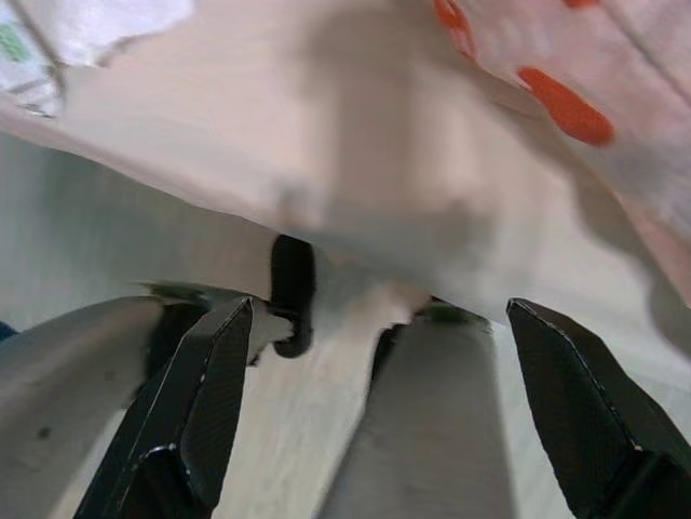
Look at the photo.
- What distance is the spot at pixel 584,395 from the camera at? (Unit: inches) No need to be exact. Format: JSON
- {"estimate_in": 3}
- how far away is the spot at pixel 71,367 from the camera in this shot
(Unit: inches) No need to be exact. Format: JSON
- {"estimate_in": 10}
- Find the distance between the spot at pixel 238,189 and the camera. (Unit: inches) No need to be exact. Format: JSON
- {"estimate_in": 9}
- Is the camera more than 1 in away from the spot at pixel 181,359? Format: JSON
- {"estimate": true}
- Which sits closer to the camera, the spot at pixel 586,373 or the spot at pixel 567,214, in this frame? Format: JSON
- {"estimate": "spot at pixel 586,373"}
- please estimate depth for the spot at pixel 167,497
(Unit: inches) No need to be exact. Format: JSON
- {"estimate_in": 3}
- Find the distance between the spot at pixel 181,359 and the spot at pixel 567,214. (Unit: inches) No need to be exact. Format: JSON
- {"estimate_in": 7}
